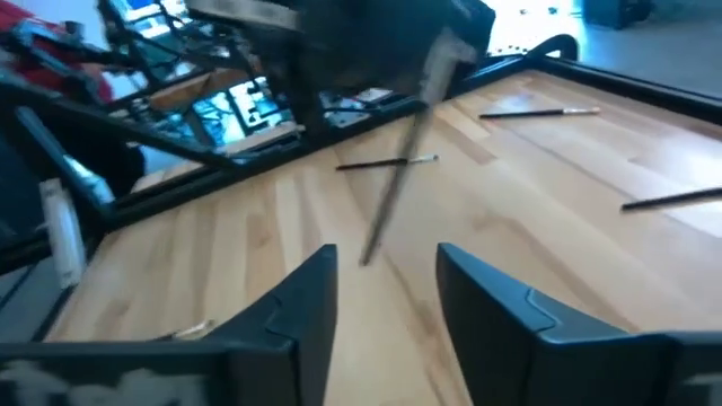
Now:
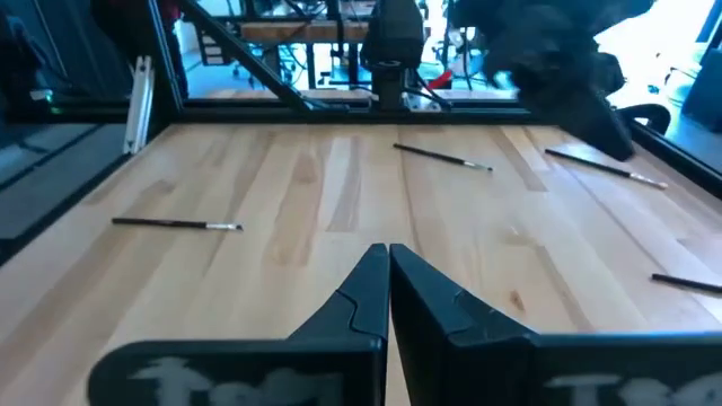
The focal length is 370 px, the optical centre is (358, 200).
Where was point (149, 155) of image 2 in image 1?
[93, 277]
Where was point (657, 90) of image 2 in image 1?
[556, 10]
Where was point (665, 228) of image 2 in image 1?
[614, 153]
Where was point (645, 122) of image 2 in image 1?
[558, 54]
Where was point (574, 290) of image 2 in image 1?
[558, 252]
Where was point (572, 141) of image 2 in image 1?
[499, 97]
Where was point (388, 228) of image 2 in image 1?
[360, 261]
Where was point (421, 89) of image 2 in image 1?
[342, 102]
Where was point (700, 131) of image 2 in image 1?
[606, 33]
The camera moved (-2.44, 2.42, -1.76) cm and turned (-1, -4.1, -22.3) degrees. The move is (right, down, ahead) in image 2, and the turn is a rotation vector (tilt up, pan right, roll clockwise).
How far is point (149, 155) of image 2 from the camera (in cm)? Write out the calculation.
Match in image 1: (93, 277)
Lens distortion: small
Corrected for the turn = (93, 277) rotated by (1, 4.1, 22.3) degrees = (123, 171)
Shift in x = 123 - 149 = -26 px
Pixels from centre = 123 - 358 = -235 px
Depth = (focal length * move right - pixels from centre * move ahead) / shift = (370 * (-2.44) - (-235) * (-1.76)) / (-26) = (-902.8 - 413.6) / (-26) = -1316.4 / (-26) = 50.6 cm
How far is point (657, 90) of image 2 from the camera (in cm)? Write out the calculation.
Match in image 1: (556, 10)
Lens distortion: small
Corrected for the turn = (556, 10) rotated by (1, 4.1, 22.3) degrees = (656, 92)
Shift in y = 92 - 90 = 2 px, too small to triangulate
Estimated depth: about 312.4 cm
